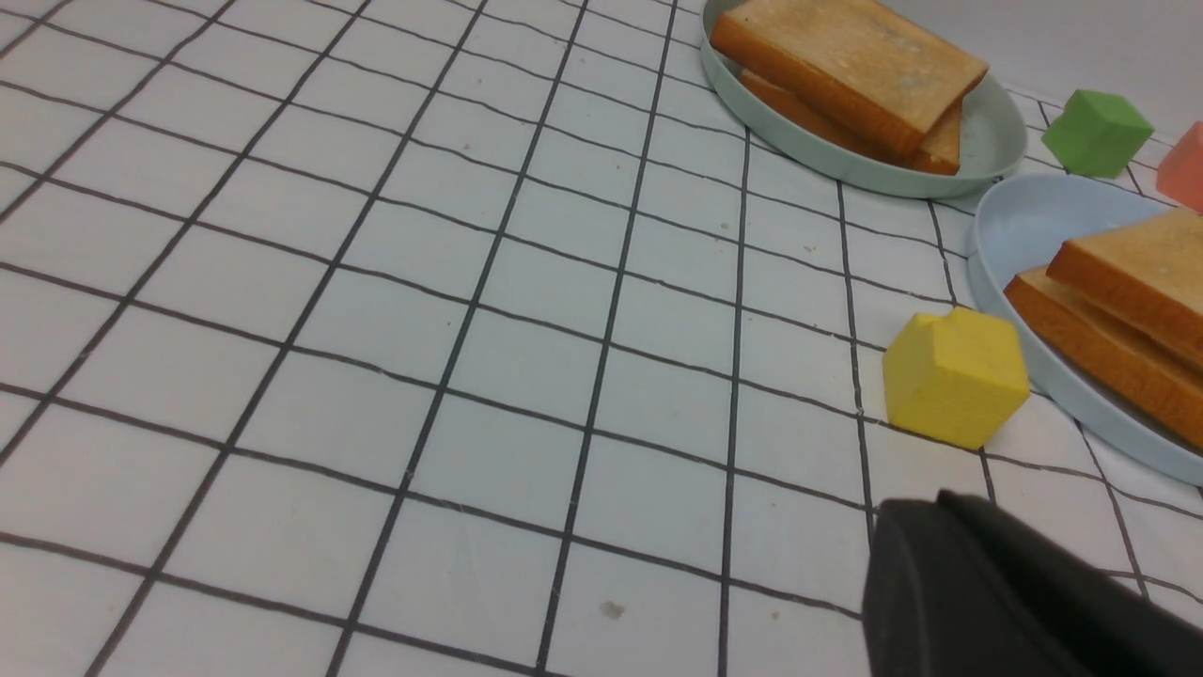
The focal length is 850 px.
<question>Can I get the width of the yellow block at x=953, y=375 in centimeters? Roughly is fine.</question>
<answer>5</answer>
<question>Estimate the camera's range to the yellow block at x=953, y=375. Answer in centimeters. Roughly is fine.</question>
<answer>29</answer>
